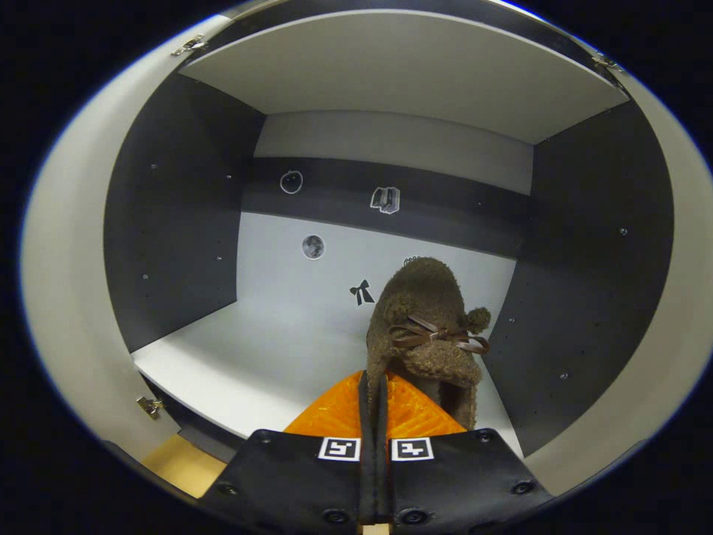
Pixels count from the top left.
In the real scene, the white shelf at (253,357) and the point at (277,164) are separated by 0.357 m, point to point.
distance from the point at (401,200) to the point at (362,209) is roughly 0.064 m
Seen from the camera, the point at (394,441) lies at a depth of 0.065 m.
The distance from the point at (354,331) to the point at (251,326) is 0.188 m.
Of the two, the point at (383,195) and the white shelf at (253,357), the one nearest the camera is the white shelf at (253,357).
